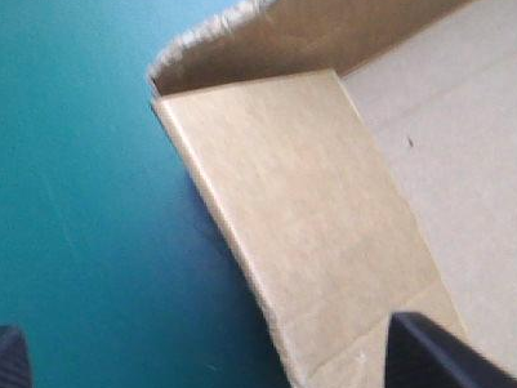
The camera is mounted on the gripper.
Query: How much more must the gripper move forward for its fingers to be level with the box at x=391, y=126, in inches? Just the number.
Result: 7.1
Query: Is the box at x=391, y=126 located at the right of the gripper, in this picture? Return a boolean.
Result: True
